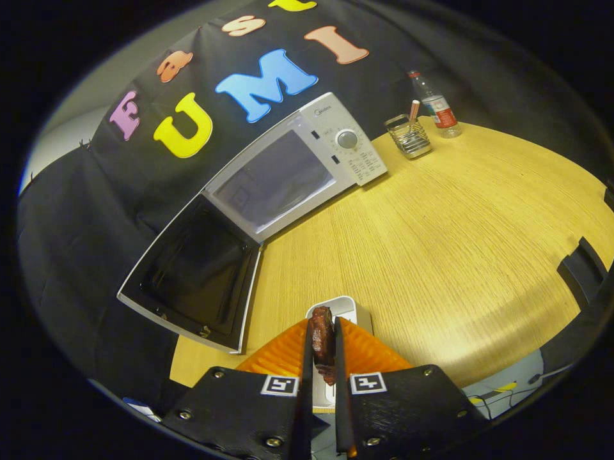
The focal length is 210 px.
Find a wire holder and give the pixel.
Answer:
[409,136]

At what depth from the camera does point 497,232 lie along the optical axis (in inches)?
6.95

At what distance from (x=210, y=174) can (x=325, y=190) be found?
661 mm

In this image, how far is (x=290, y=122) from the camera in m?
0.346

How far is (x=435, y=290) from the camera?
192 mm

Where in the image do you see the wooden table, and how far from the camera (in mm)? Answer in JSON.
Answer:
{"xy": [458, 242], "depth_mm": 210}

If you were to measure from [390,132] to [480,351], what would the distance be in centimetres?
47.2

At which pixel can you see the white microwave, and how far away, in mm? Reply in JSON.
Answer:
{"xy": [318, 153], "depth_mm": 381}

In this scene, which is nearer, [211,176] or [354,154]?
[354,154]

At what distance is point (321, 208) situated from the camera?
499 mm

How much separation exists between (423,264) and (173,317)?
0.357 metres

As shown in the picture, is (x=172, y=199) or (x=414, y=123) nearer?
(x=414, y=123)

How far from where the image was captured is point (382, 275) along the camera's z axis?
257 mm

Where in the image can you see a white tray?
(350, 308)

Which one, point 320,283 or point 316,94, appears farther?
point 316,94

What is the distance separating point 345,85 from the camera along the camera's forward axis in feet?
1.979

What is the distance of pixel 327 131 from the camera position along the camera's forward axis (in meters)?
0.348

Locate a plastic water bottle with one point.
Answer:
(436, 105)

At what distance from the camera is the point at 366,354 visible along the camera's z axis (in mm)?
87

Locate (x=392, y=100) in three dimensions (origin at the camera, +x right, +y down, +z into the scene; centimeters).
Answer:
(31.7, -59.0, 61.8)

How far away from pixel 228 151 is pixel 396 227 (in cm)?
79.5

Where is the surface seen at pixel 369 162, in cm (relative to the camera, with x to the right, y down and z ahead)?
(12.5, -15.8, 39.1)

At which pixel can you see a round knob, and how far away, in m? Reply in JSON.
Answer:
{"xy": [347, 138], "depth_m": 0.355}
